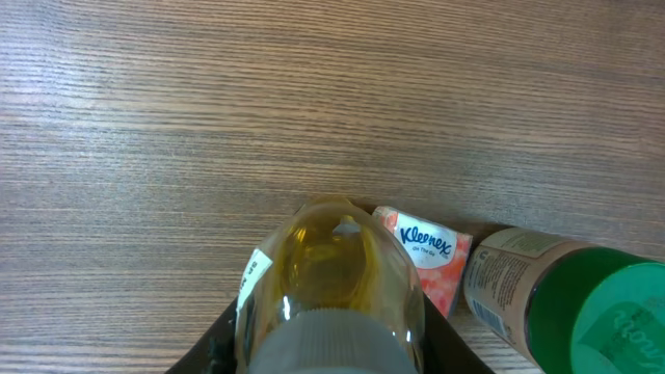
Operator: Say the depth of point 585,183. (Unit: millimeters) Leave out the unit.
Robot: 223
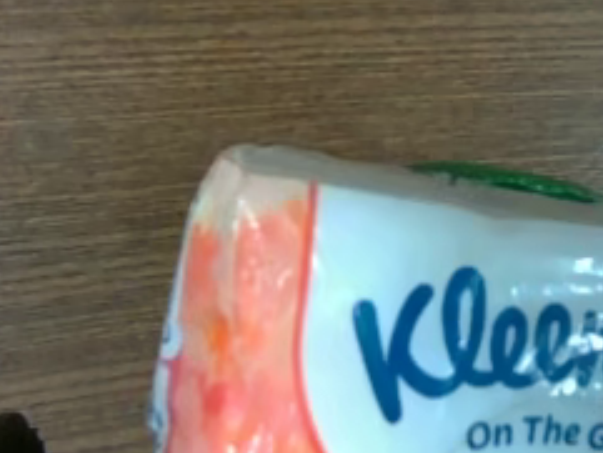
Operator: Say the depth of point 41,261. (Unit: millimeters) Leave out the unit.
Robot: 164
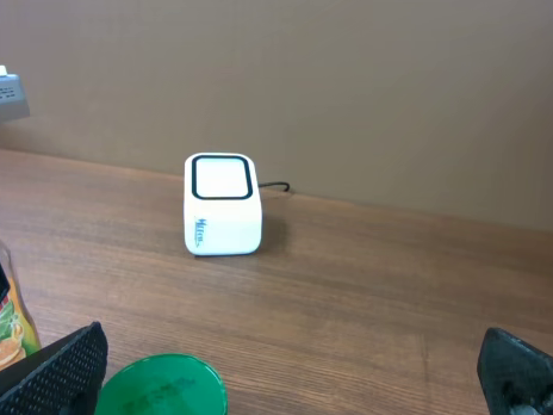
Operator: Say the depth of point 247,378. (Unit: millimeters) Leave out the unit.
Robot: 309
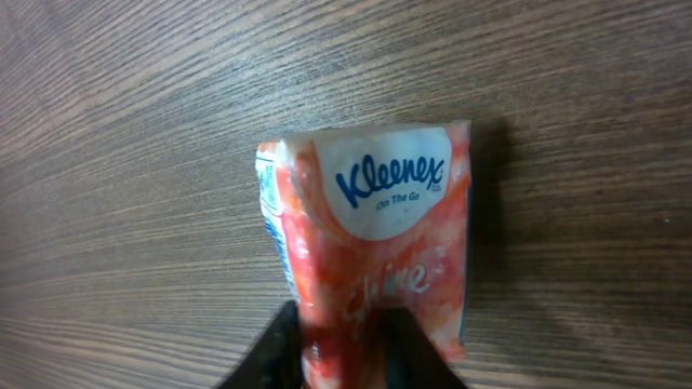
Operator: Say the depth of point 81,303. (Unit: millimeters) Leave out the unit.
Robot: 239
